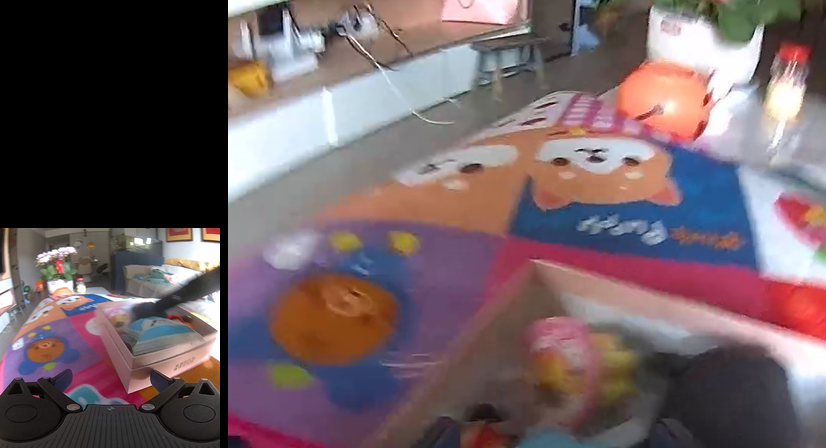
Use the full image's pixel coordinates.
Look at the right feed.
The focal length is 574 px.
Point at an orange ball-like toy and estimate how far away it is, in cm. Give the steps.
Pixel: (668, 100)
Edges: (623, 79), (709, 116)
Size in pixels = sqrt((709 - 623)**2 + (116 - 79)**2) = 94 px
Real size ~ 14.6 cm
Depth = focal length * real size / size in pixels = 574 * 14.6 / 94 = 89.2 cm
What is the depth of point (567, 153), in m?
0.524
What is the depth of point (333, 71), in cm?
171.5
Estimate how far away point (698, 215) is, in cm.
45.9
